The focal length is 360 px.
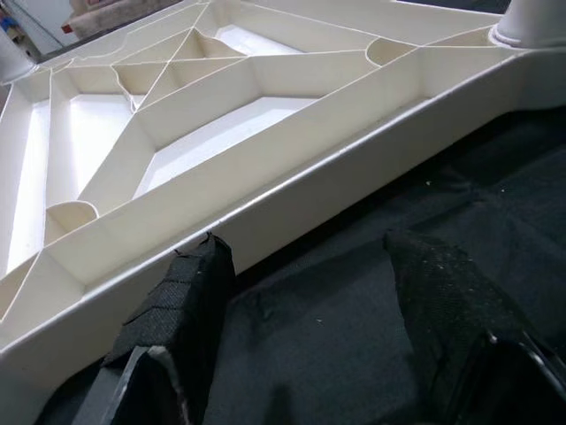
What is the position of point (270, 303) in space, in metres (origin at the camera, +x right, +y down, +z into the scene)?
(-0.006, 0.036, 0.140)

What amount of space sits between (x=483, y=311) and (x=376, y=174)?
0.10m

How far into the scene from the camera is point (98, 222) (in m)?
0.15

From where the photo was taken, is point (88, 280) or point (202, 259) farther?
point (88, 280)

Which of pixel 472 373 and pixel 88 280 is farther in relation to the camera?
pixel 88 280

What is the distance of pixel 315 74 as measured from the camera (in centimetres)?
22.8

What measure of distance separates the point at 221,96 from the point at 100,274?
5.65 inches

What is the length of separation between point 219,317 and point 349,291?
0.193 feet

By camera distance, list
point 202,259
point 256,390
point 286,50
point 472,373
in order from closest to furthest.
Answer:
point 472,373 → point 202,259 → point 256,390 → point 286,50

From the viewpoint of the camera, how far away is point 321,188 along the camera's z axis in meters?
0.14

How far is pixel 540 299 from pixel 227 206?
0.13 meters

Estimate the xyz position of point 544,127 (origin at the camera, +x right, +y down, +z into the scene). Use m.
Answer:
(0.120, -0.039, 0.164)

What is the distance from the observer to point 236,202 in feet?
0.58

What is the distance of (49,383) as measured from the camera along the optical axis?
0.13m

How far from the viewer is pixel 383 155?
14.9 centimetres

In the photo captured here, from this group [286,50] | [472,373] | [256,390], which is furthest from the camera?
[286,50]

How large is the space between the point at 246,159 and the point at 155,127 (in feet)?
0.31

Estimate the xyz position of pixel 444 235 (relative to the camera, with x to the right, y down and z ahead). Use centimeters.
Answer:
(6.2, 0.9, 13.8)

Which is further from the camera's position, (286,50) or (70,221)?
(286,50)

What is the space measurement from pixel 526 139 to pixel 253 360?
153 mm

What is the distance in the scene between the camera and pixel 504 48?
16.0cm

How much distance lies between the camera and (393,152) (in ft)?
0.50

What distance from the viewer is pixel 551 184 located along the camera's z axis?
0.14 m
